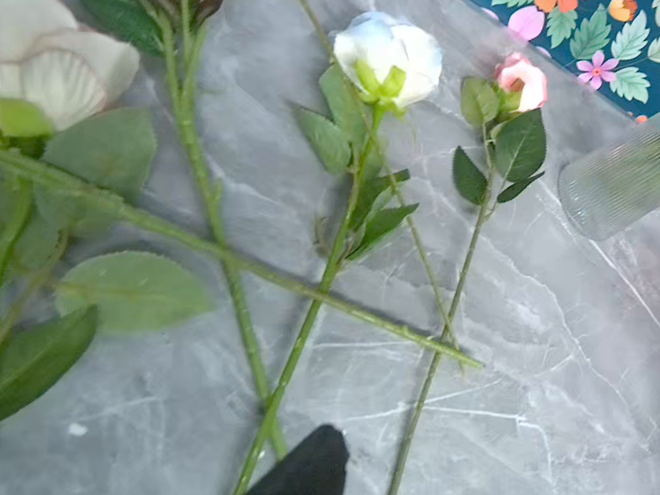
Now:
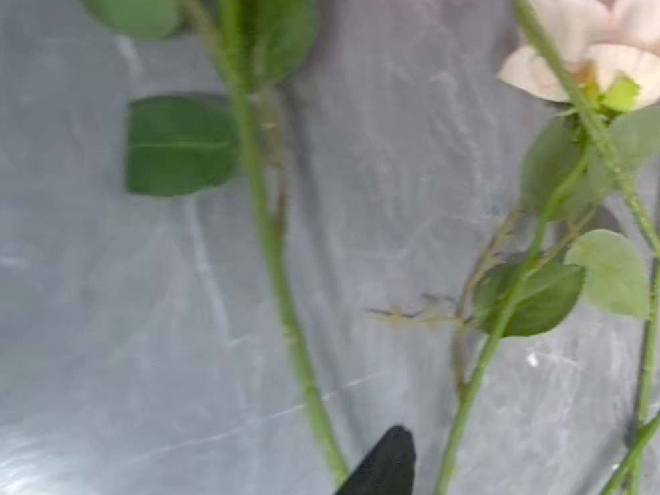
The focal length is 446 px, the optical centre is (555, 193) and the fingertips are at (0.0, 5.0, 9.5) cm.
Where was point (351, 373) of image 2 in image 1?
out of view
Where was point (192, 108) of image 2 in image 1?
out of view
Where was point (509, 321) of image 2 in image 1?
out of view
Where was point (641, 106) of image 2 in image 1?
[75, 120]
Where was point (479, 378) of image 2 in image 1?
out of view
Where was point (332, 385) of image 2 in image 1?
out of view
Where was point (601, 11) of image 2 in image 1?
out of view
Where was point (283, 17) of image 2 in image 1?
out of view
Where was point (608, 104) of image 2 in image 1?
[13, 135]
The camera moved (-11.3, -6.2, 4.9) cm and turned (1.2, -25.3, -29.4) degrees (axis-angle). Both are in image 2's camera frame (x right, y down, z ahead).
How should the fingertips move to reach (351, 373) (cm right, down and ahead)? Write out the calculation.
In image 1: out of view, so can't triangulate
Depth ~ 17.0 cm
Right of the camera ~ -7.8 cm
Down from the camera ~ 6.4 cm
Offset = (right, down, depth) - fingertips = (-7.8, 6.4, 17.0) - (0.0, 5.0, 9.5) = (-7.8, 1.4, 7.5) cm
Between the fingers? no
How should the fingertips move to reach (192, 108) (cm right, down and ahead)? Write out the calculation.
In image 1: out of view, so can't triangulate
Depth ~ 15.0 cm
Right of the camera ~ -12.2 cm
Down from the camera ~ -2.7 cm
Offset = (right, down, depth) - fingertips = (-12.2, -2.7, 15.0) - (0.0, 5.0, 9.5) = (-12.2, -7.7, 5.5) cm
Between the fingers? no
